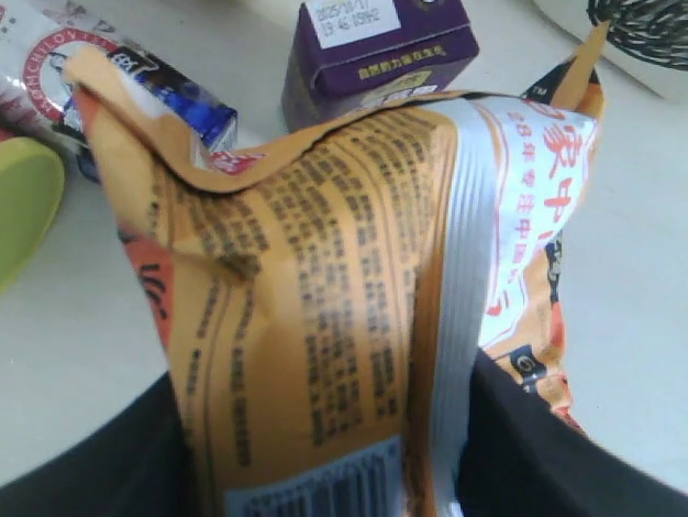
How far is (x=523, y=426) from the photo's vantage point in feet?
0.275

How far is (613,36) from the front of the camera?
0.818ft

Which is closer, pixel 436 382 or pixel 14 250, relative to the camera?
pixel 436 382

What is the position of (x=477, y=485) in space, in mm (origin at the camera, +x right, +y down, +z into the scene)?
(23, 39, 96)

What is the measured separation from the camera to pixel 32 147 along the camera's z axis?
174 mm

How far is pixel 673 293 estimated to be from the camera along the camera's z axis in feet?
0.868

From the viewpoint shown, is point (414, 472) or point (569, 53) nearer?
point (414, 472)

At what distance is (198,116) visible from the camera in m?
0.189

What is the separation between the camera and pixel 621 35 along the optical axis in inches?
9.69

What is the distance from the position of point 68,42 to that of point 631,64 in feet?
0.806

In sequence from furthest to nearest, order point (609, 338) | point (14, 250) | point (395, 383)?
point (609, 338), point (14, 250), point (395, 383)

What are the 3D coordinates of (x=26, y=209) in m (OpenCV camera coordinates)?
(-0.112, -0.017, 0.191)

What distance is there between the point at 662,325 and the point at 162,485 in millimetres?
255

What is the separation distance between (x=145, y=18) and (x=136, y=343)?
138 mm

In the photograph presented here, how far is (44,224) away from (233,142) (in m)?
0.080

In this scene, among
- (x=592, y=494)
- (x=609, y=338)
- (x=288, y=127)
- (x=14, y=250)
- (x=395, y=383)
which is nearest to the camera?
(x=592, y=494)

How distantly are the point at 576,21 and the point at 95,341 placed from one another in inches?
10.15

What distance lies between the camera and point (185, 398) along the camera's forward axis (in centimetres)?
8.4

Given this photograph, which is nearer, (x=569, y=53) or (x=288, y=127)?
(x=288, y=127)

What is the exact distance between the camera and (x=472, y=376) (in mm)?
99

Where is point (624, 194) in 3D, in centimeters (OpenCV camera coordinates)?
(13.6, -3.1, 26.5)

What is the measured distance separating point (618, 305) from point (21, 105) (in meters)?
0.261

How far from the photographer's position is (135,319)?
0.731ft
